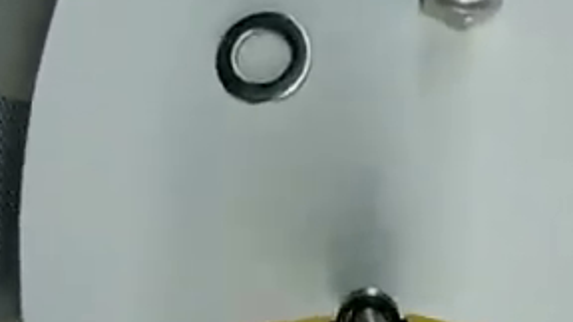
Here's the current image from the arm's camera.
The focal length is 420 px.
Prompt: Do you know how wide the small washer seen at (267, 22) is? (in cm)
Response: 3.6

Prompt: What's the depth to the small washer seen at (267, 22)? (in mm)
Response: 156

